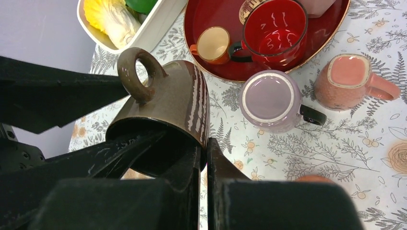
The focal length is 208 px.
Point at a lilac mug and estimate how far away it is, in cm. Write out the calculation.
Pixel: (269, 98)
Opposite edges: (257, 126), (299, 89)
Size in pixels = √((299 - 257)² + (126 - 89)²) = 56 px
Physical size ≈ 7.3 cm
Depth = focal length · physical size / size in pixels = 208 · 7.3 / 56 = 27.1 cm
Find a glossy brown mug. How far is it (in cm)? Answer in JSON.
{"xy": [166, 100], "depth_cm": 12.4}
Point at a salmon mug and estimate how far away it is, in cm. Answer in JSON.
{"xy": [348, 78], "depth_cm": 24.4}
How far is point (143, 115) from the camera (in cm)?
11.4
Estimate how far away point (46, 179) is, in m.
0.080
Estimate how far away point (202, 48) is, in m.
0.376
